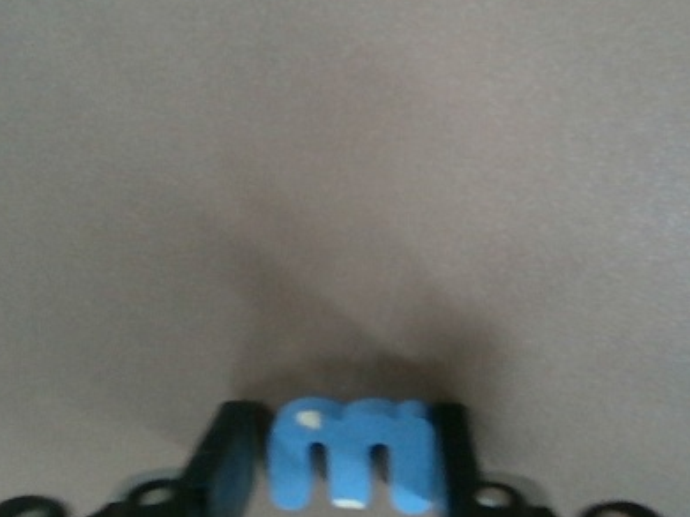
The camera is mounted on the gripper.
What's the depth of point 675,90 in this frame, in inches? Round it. 5
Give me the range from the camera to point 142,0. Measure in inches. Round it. 6
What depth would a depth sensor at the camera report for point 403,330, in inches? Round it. 6
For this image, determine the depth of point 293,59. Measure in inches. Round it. 5
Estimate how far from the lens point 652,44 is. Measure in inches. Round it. 5
